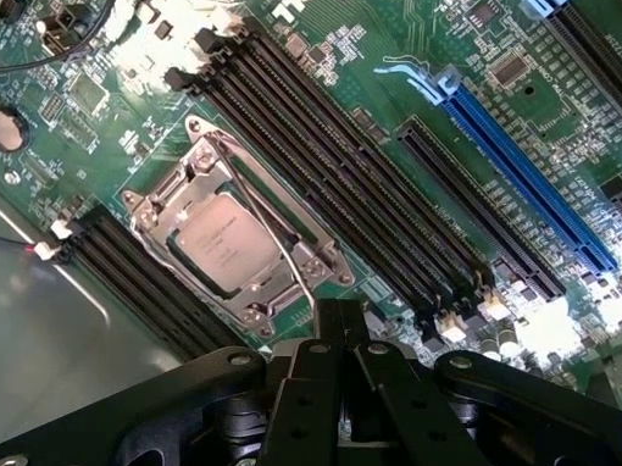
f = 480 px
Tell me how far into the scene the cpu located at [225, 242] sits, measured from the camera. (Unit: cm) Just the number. 22
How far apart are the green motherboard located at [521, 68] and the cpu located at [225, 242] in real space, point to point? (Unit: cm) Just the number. 14
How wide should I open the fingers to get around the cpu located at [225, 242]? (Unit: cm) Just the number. 4
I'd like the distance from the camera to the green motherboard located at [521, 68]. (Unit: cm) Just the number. 17
